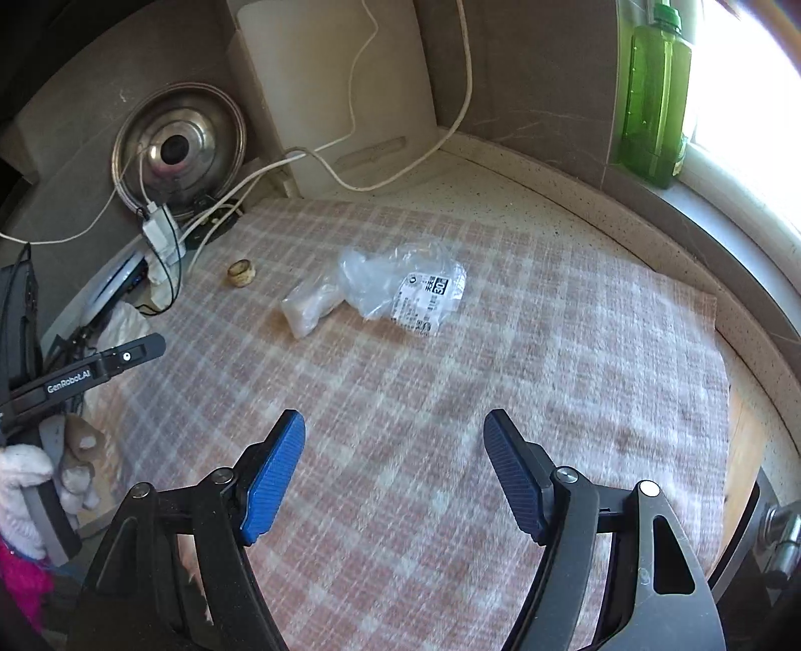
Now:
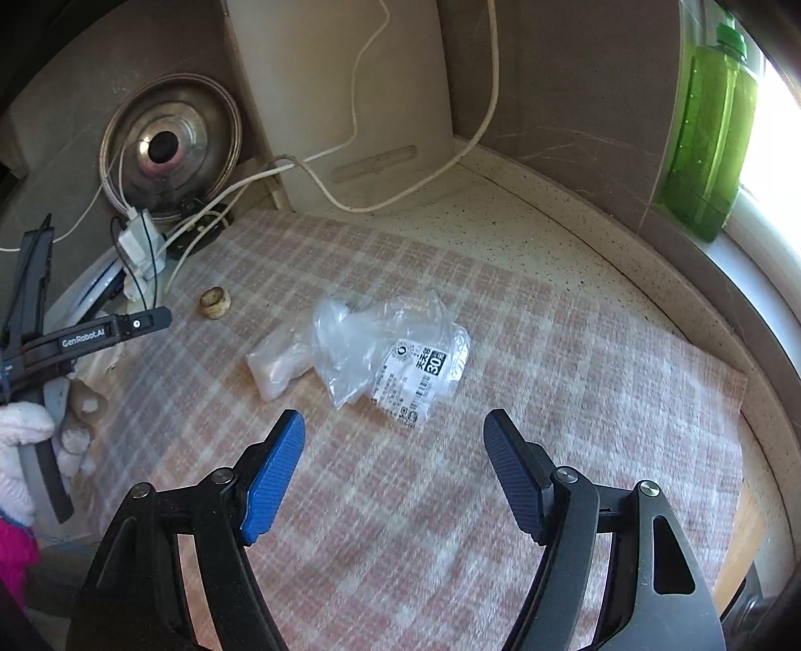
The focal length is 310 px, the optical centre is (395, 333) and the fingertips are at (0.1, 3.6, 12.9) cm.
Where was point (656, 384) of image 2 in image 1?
[628, 300]
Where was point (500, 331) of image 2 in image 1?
[490, 268]
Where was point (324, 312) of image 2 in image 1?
[347, 257]
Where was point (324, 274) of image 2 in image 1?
[338, 241]
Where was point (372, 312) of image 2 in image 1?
[386, 256]
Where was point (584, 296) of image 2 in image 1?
[558, 241]
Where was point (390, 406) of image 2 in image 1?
[408, 321]
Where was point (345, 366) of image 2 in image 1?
[370, 290]
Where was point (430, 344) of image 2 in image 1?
[435, 274]
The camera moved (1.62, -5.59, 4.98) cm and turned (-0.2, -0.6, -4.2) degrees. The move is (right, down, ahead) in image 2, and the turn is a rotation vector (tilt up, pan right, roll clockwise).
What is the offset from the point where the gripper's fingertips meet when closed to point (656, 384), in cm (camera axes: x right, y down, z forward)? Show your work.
Match in image 1: (628, 300)
Lens distortion: too large to triangulate
Estimated depth ≈ 17.7 cm
Right of the camera ≈ 20.7 cm
Down from the camera ≈ 4.1 cm
Offset = (right, down, depth) - fingertips = (20.7, 4.1, 17.7) - (0.1, 3.6, 12.9) = (20.6, 0.5, 4.8) cm
Between the fingers? no
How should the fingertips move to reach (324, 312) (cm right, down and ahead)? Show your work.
Match in image 1: (347, 257)
Lens distortion: small
Without the rotation = (347, 257) rotated by (0.2, 0.6, 4.2) degrees = (356, 253)
Shift in y = 253 - 312 = -59 px
Pixels from centre = 253 - 333 = -80 px
Depth = (focal length · move down - pixels from centre · move ahead) / shift = (310 · (-5.59) - (-80) · 4.98) / (-59) = (-1732.9 - (-398.4)) / (-59) = -1334.5 / (-59) = 22.6 cm
Right of the camera ≈ -5.3 cm
Down from the camera ≈ -1.6 cm
Offset = (right, down, depth) - fingertips = (-5.3, -1.6, 22.6) - (0.1, 3.6, 12.9) = (-5.4, -5.2, 9.7) cm
Between the fingers? no
